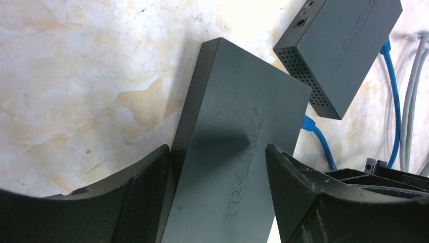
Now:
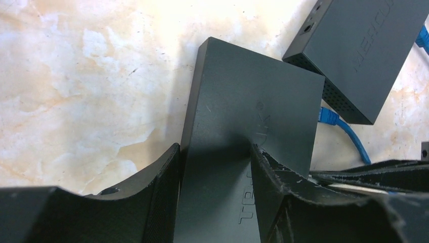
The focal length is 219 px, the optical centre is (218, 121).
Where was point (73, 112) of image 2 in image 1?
[69, 42]
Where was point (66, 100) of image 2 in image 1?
[62, 27]
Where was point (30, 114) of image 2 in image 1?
[14, 33]
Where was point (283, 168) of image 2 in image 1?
on the gripper
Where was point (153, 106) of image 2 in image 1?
[158, 54]
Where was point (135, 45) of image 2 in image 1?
out of view
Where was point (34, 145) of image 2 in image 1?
[16, 72]
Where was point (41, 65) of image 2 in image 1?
out of view
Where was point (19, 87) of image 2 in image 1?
out of view
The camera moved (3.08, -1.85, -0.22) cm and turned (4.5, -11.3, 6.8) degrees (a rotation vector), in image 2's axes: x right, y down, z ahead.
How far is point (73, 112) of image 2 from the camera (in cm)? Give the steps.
In image 1: (69, 42)
Lens distortion: small
Without the rotation = (69, 42) rotated by (-4.5, 11.3, -6.8) degrees = (122, 81)
Shift in x = 122 - 73 = 49 px
Pixels from centre = 122 - 218 = -96 px
Depth = (focal length * move right - pixels from centre * move ahead) / shift = (219 * 3.08 - (-96) * (-0.22)) / 49 = (674.52 - 21.12) / 49 = 653.4 / 49 = 13.3 cm
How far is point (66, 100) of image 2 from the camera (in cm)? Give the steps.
In image 1: (62, 27)
Lens distortion: small
Without the rotation = (62, 27) rotated by (-4.5, 11.3, -6.8) degrees = (115, 70)
Shift in x = 115 - 66 = 49 px
Pixels from centre = 115 - 218 = -103 px
Depth = (focal length * move right - pixels from centre * move ahead) / shift = (219 * 3.08 - (-103) * (-0.22)) / 49 = (674.52 - 22.66) / 49 = 651.86 / 49 = 13.3 cm
